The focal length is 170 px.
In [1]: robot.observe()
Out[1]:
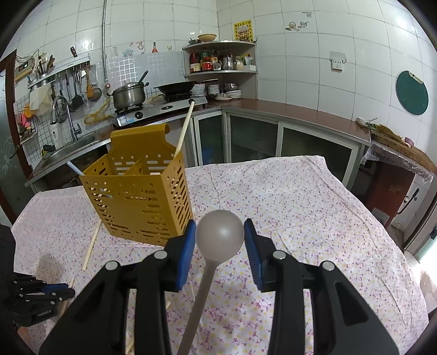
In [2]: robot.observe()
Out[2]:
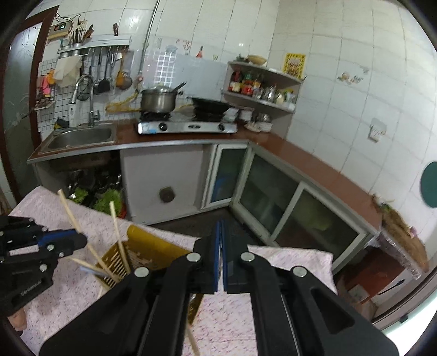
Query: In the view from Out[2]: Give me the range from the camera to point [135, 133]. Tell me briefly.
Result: Looks like 92.4 cm.
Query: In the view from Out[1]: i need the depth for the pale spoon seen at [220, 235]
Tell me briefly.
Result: I'd say 11.1 cm.
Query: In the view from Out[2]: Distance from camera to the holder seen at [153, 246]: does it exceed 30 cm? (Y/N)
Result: N.
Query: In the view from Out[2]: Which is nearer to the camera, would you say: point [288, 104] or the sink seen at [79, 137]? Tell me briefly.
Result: Pretty sure it's the sink seen at [79, 137].
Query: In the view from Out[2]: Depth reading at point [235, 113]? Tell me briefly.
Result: It's roughly 157.9 cm from the lens.
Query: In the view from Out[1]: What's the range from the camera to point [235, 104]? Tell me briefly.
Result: Roughly 132.7 cm from the viewpoint.
